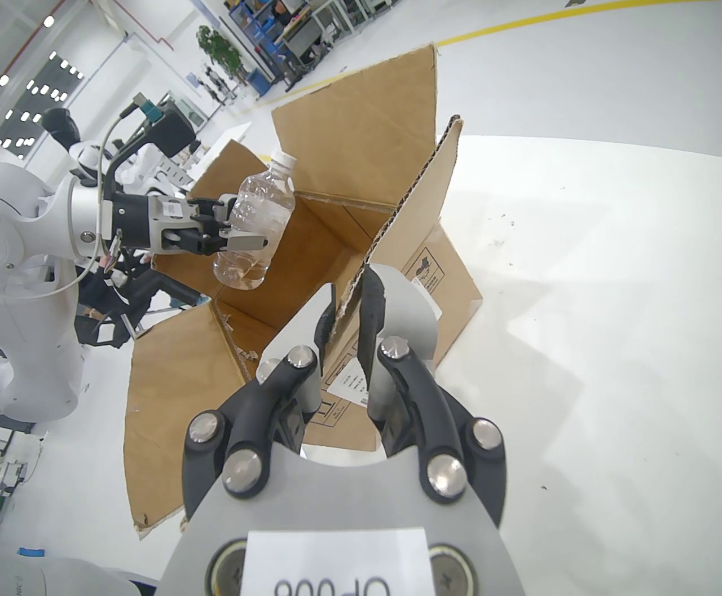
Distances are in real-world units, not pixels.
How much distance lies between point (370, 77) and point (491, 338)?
0.951 feet

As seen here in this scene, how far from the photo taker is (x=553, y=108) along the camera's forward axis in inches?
45.44

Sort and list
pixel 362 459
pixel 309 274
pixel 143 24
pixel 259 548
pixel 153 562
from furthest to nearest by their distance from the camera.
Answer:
pixel 143 24 > pixel 153 562 > pixel 309 274 > pixel 362 459 > pixel 259 548

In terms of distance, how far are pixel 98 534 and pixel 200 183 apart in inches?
105.98

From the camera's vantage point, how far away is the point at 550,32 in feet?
4.515

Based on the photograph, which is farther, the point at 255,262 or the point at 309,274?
the point at 309,274

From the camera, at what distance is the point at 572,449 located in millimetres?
223

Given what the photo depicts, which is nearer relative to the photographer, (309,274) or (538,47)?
(309,274)

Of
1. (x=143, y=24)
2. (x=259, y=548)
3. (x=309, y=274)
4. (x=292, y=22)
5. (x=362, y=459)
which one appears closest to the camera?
(x=259, y=548)

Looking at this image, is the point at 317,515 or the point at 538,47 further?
the point at 538,47

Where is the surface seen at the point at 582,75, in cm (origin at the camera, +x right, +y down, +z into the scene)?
(110.1, -101.8, 112.6)

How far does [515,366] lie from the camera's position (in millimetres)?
280

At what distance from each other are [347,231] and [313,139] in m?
0.142

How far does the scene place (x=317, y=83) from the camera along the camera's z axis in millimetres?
3577

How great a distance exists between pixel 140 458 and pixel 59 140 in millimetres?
2343

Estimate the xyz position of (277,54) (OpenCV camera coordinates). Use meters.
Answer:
(-1.102, -3.725, 4.034)

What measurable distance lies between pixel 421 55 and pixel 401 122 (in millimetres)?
46

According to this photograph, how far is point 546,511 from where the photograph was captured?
0.703 feet

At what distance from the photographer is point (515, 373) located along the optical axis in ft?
0.909

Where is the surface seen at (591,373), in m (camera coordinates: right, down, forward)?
(0.227, 0.076, 0.238)

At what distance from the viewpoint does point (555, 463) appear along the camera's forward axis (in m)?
0.226

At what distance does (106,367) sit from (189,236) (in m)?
4.067

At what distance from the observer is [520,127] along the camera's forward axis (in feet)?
4.013
